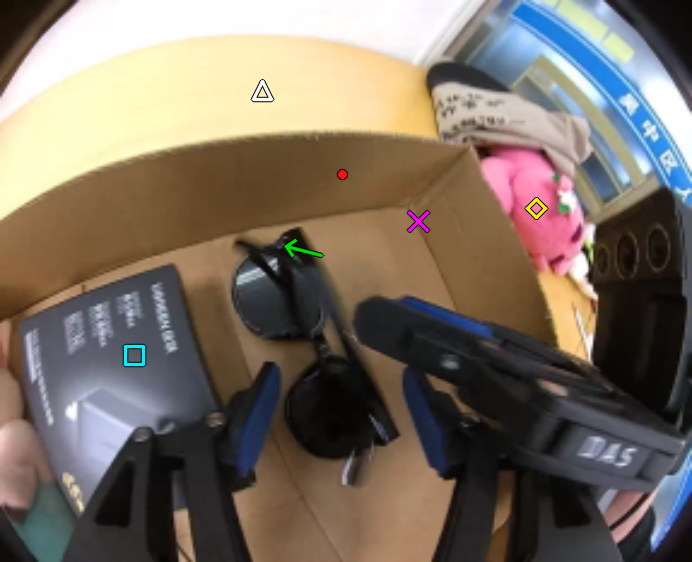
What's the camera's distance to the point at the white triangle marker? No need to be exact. Roughly 235 millimetres.
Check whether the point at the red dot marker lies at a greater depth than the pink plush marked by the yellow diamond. No.
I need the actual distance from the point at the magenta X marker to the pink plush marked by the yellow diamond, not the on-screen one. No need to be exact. Roughly 190 millimetres in a straight line.
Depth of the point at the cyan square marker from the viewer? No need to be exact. I'd estimate 78 millimetres.
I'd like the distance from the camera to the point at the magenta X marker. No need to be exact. Estimated at 223 millimetres.
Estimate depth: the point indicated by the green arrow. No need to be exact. About 142 millimetres.
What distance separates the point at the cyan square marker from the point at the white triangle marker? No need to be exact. Around 314 millimetres.
